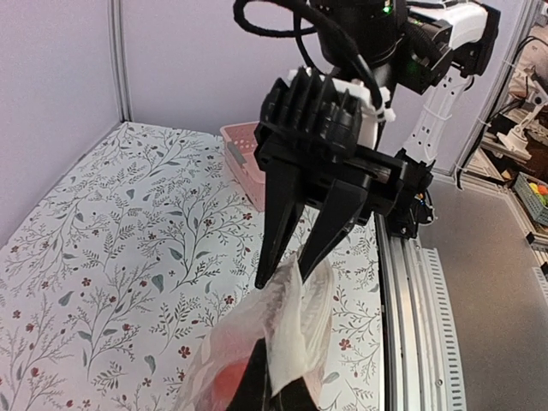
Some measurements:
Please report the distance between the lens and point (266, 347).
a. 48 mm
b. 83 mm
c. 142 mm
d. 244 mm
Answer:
b.
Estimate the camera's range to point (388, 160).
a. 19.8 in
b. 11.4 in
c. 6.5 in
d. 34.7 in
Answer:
c.
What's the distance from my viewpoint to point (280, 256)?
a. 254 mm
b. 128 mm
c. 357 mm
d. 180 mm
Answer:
d.
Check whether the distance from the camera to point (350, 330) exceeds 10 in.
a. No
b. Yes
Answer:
b.
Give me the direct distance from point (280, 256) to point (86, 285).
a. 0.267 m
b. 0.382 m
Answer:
b.
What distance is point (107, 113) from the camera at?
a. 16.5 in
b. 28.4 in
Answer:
b.
